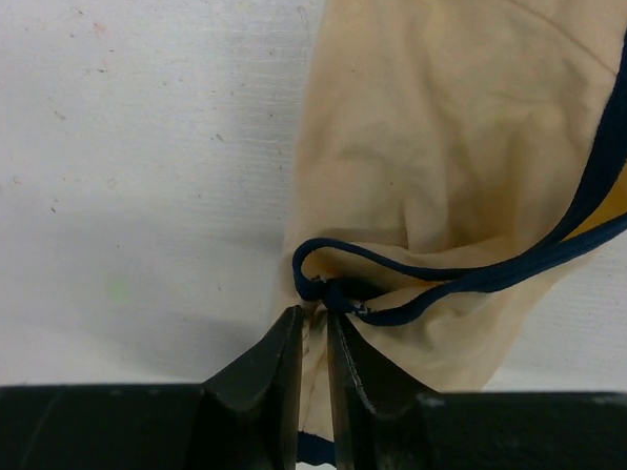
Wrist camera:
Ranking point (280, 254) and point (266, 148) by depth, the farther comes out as point (280, 254).
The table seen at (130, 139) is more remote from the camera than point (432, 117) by 32 mm.
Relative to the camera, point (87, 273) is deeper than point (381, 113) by 80 mm.
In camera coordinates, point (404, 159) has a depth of 129 mm.
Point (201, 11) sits 122 mm from the camera.
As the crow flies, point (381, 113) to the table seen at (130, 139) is 93 mm.
